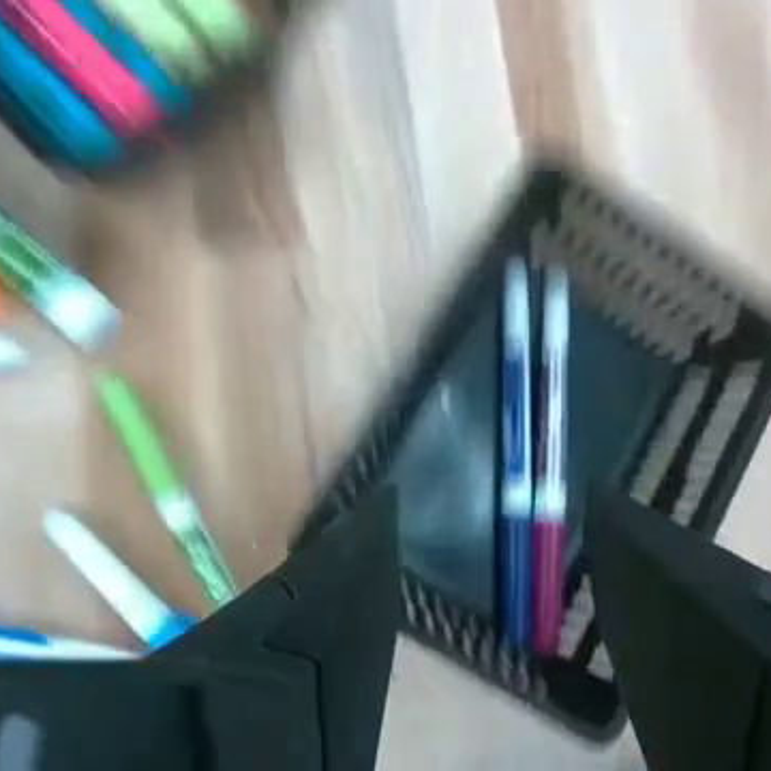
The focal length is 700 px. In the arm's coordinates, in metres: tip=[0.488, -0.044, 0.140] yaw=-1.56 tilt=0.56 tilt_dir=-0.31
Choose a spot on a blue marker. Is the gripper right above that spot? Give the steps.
Blue marker: pixel (517, 416)
Where the gripper would land: (375, 511)
Gap right in the picture ≈ 0.051 m
Gap up in the picture ≈ 0.035 m
Picture right, in the arm's axes = (cos(yaw), sin(yaw)) = (cos(-1.56), sin(-1.56)) = (0.011, -1.000)
Picture up, in the arm's axes = (-sin(yaw), cos(yaw)) = (1.000, 0.011)
Move = gap right × picture right + gap up × picture up = 0.051 × (0.011, -1.000) + 0.035 × (1.000, 0.011) = (0.036, -0.051) m
Goal = tip + move = (0.488, -0.044) + (0.036, -0.051) = (0.524, -0.095) m
Distance to move = √(0.036² + (-0.051)²) = 0.062 m
Lined up (within 0.02 m)? 0.062 ≥ 0.02, so no
